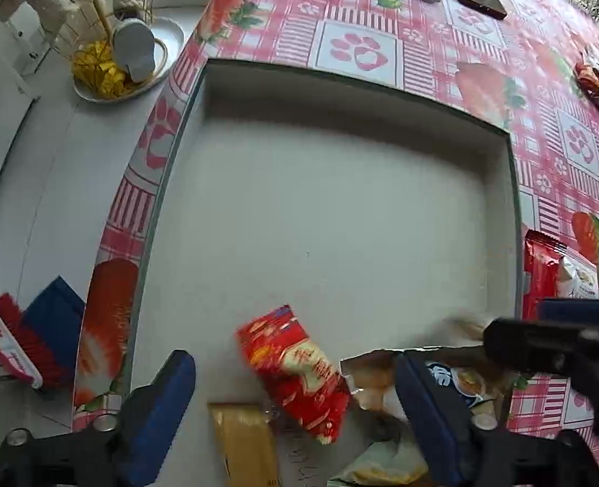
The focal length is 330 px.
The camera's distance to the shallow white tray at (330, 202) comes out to 201mm.
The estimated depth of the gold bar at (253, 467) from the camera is 149mm.
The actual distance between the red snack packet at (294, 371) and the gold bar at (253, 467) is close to 67mm.
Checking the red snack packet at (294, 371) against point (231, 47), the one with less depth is the red snack packet at (294, 371).
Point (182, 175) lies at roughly 186mm from the camera.
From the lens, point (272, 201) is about 198mm away.
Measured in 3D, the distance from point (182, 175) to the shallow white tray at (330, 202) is 90mm.
